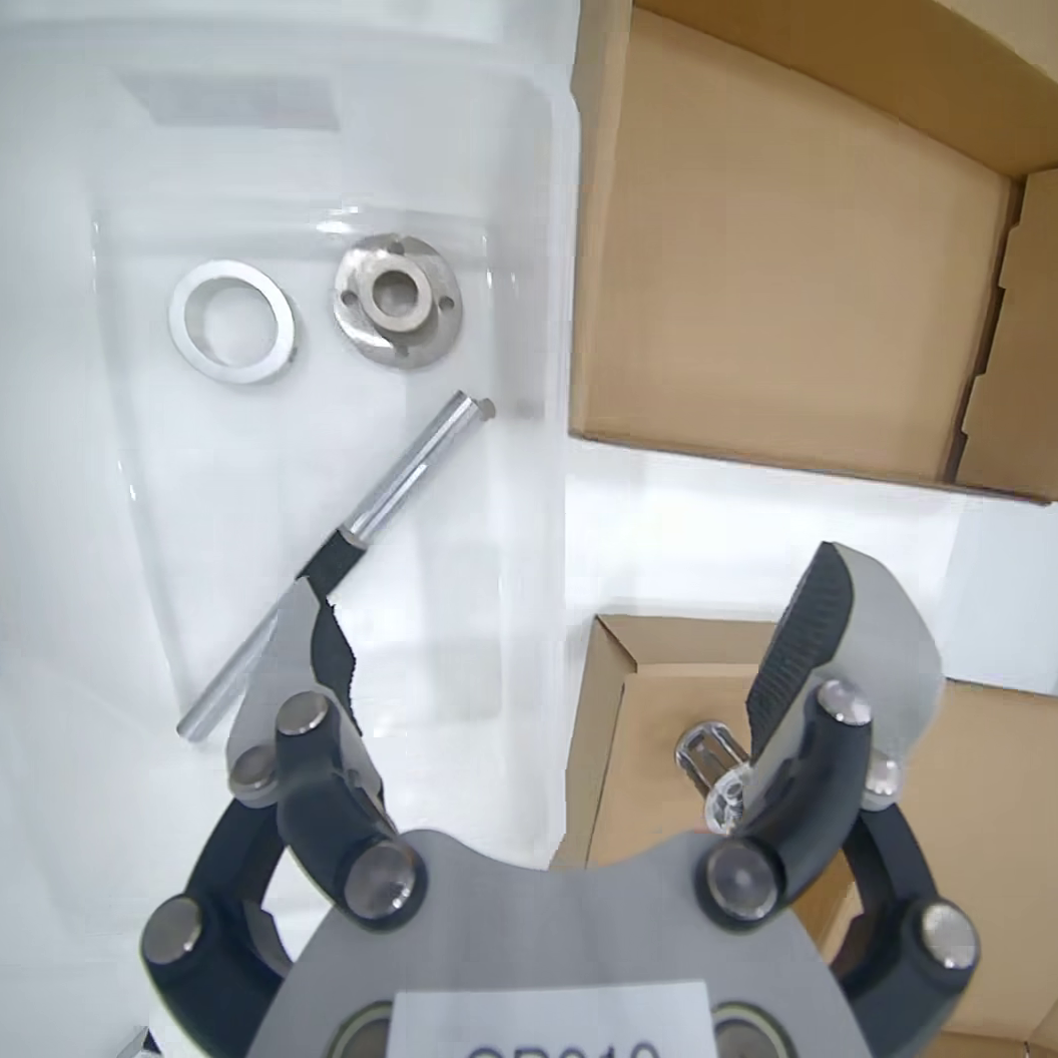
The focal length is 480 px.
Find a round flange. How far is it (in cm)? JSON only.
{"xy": [395, 296], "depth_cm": 22.7}
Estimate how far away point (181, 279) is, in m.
0.203
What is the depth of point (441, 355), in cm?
23.9
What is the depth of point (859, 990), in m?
0.058
